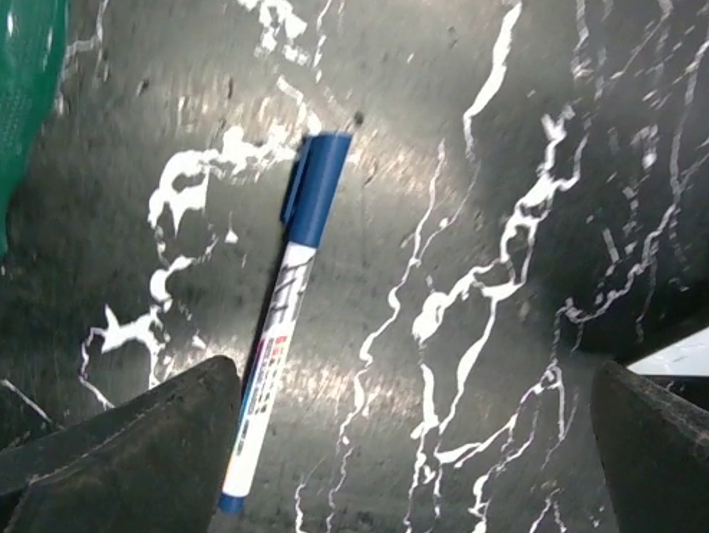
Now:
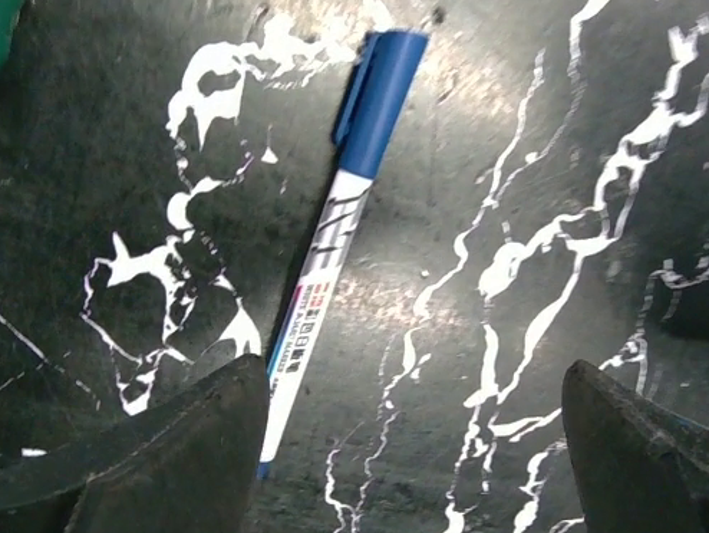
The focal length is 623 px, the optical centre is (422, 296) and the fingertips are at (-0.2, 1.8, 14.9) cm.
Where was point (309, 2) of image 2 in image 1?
[256, 116]
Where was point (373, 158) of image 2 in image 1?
[316, 231]
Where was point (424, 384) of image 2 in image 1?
[373, 419]
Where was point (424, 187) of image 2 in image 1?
[358, 253]
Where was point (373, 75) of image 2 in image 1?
[311, 168]
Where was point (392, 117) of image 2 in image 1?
[328, 198]
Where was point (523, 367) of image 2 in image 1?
[457, 399]
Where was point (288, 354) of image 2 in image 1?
[257, 398]
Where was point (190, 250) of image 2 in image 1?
[169, 317]
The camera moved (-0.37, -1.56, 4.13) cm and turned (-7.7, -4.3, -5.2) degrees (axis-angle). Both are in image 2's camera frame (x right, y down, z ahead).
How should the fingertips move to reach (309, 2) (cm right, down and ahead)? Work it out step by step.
Match in image 1: (256, 116)
Lens distortion: small, but there's too little parallax to triangulate reliably
Depth ≈ 16.2 cm
Right of the camera = (x - centre x) * depth / focal length = (309 - 422) * 16.2 / 623 = -2.9 cm
Down from the camera = (y - centre y) * depth / focal length = (2 - 296) * 16.2 / 623 = -7.6 cm
From the fingertips = (right, down, depth) - fingertips = (-2.9, -7.6, 16.2) - (-0.2, 1.8, 14.9) = (-2.7, -9.4, 1.3) cm
Would closing now pinch that exact spot? no
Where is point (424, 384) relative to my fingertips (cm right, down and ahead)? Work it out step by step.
Match in image 1: (373, 419)
Lens distortion: small
With the camera's turn undone = (373, 419) rotated by (7.7, 4.3, 5.2) degrees = (413, 331)
Disparity in y = 331 - 384 = -53 px
Pixels from centre = 331 - 296 = 35 px
Depth = (focal length * move down - pixels from centre * move ahead) / disparity = (623 * (-1.56) - 35 * 4.13) / (-53) = (-971.88 - 144.55) / (-53) = -1116.43 / (-53) = 21.1 cm
Right of the camera = (x - centre x) * depth / focal length = (424 - 422) * 21.1 / 623 = 0.1 cm
Down from the camera = (y - centre y) * depth / focal length = (384 - 296) * 21.1 / 623 = 3.0 cm
From the fingertips = (right, down, depth) - fingertips = (0.1, 3.0, 21.1) - (-0.2, 1.8, 14.9) = (0.3, 1.2, 6.2) cm
Would closing now pinch that exact spot? no
